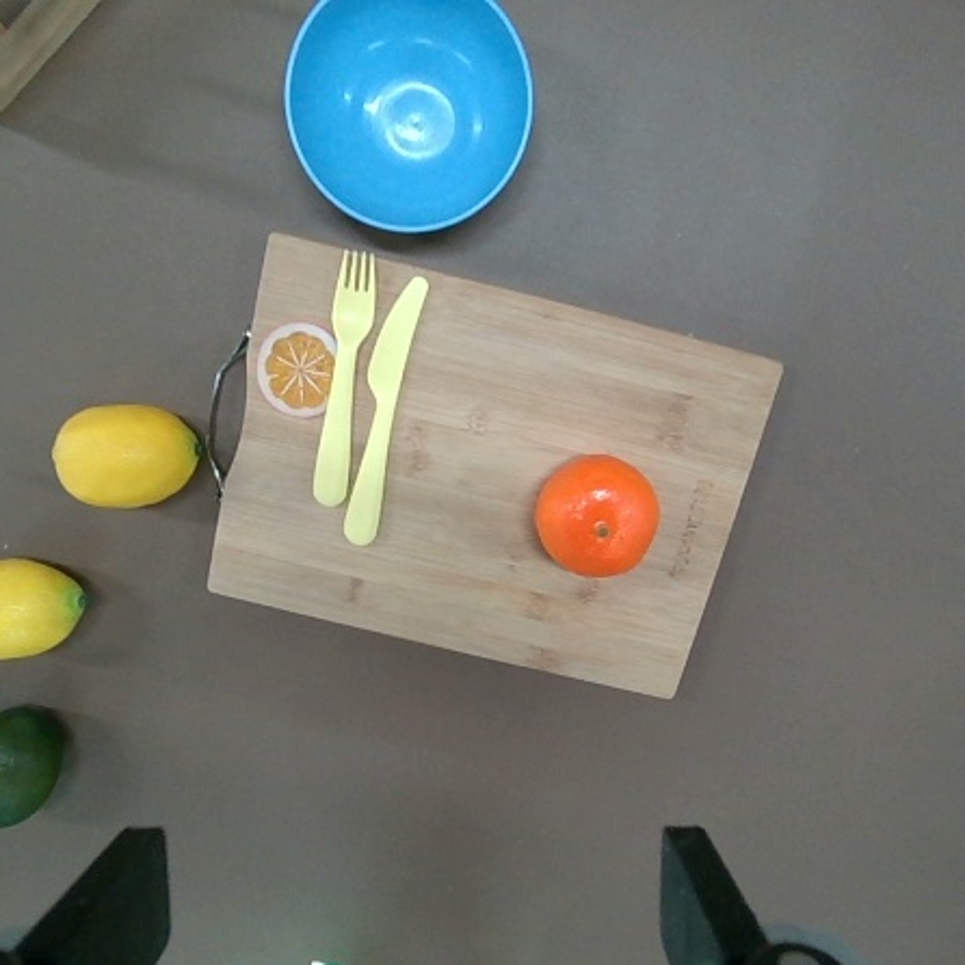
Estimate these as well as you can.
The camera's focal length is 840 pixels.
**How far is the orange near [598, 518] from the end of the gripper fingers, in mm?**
The fingertips are 346mm from the orange near [598, 518].

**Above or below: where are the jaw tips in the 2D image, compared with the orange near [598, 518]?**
The jaw tips appear below the orange near [598, 518] in the 2D image.

